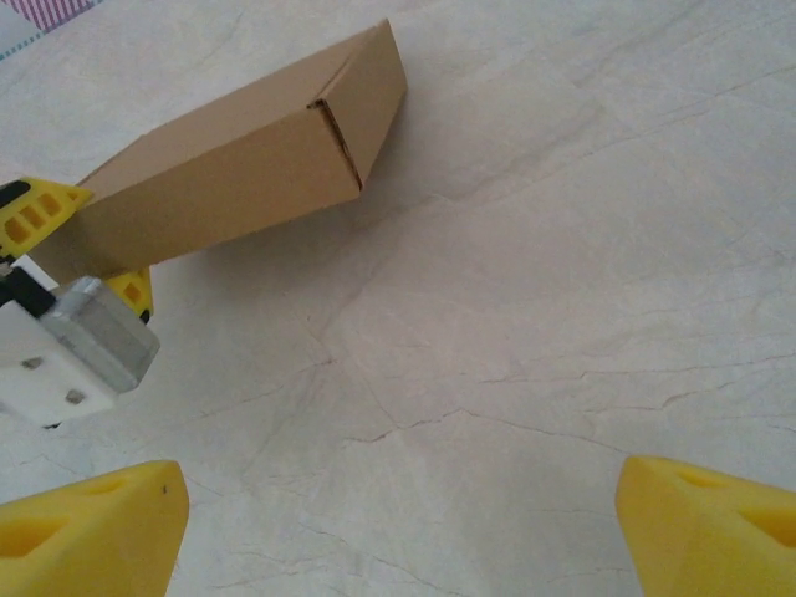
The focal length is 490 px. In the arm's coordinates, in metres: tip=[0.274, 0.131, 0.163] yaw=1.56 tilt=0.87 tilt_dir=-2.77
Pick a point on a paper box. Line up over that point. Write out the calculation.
Paper box: pixel (236, 162)
Where the gripper would land: (532, 472)
Gap right in the image ≈ -0.094 m
Gap up in the image ≈ 0.127 m
Image right, in the arm's axes = (cos(yaw), sin(yaw)) = (cos(1.56), sin(1.56)) = (0.011, 1.000)
Image up, in the arm's axes = (-sin(yaw), cos(yaw)) = (-1.000, 0.011)
Move = gap right * image right + gap up * image up = -0.094 * (0.011, 1.000) + 0.127 * (-1.000, 0.011) = (-0.128, -0.093) m
Goal = tip + move = (0.274, 0.131) + (-0.128, -0.093) = (0.146, 0.038) m
Length of the move = sqrt((-0.128)^2 + (-0.093)^2) = 0.158 m
Lined up before moving (within 0.02 m)? 0.158 >= 0.02, so no
